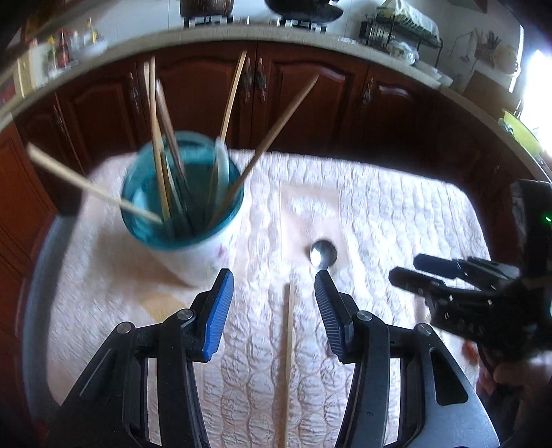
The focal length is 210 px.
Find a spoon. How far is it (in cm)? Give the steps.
Position in the image: (323, 249)
Edges: (309, 254), (337, 254)
Size in the image = 337 - 309 = 28 px
Physical size ≈ 3.9 cm
Depth = focal length * physical size / size in the image = 210 * 3.9 / 28 = 29.2 cm
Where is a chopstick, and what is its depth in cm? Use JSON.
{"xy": [96, 192], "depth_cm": 27.3}
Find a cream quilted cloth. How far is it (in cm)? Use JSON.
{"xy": [382, 216], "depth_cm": 33.5}
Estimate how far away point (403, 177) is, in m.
0.348
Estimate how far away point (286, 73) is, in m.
0.561
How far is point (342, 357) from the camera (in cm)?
6.7
